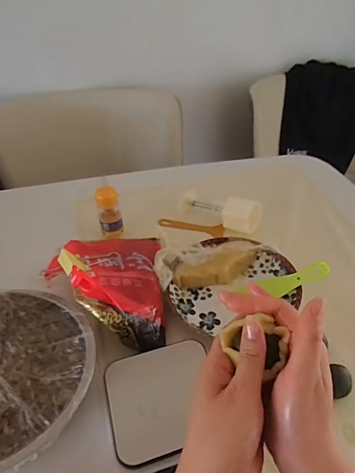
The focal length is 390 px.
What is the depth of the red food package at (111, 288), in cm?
52.5
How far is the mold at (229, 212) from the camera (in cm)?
70.5
